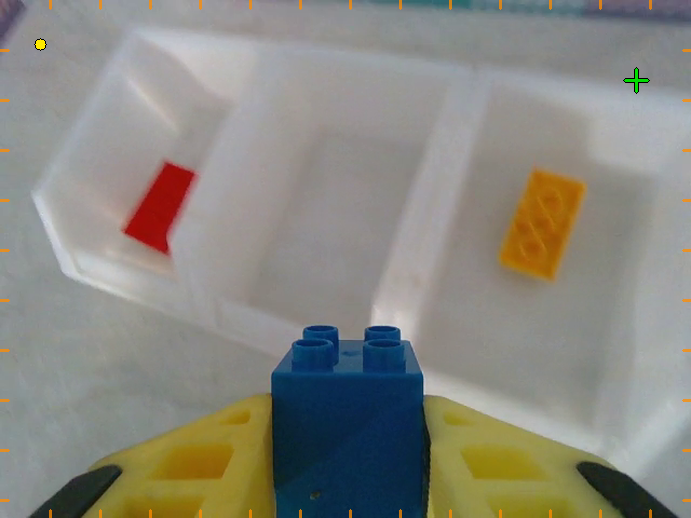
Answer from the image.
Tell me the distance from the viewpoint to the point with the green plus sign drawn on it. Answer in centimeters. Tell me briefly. 28.8 centimeters or so.
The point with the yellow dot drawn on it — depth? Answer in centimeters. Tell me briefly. 44.5 centimeters or so.
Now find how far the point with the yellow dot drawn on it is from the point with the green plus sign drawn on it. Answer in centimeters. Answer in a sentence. I get 55.4 centimeters.
